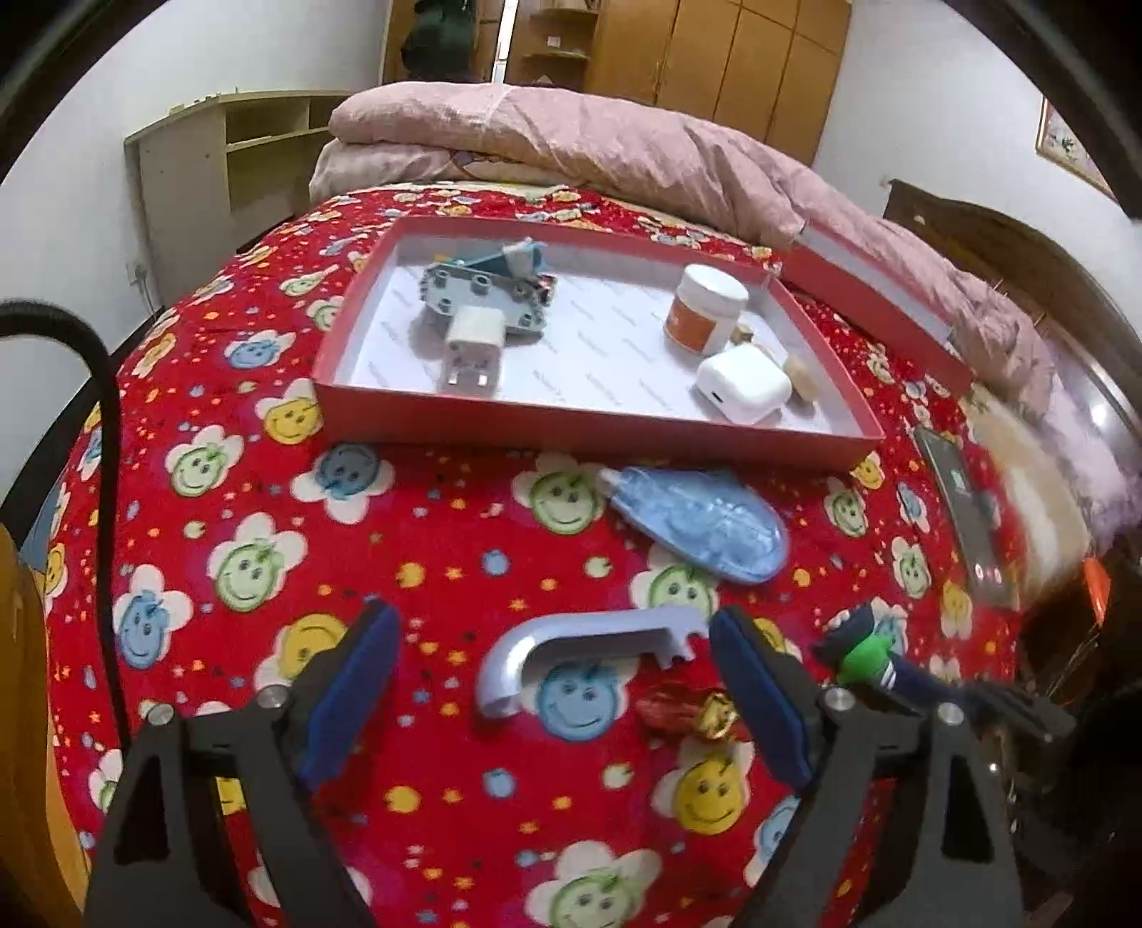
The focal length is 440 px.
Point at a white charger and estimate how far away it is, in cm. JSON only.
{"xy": [473, 343], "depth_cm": 17.5}
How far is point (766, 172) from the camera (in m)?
0.62
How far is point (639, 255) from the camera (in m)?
0.27
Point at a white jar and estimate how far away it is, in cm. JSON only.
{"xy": [707, 308], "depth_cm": 21.8}
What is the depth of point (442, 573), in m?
0.14
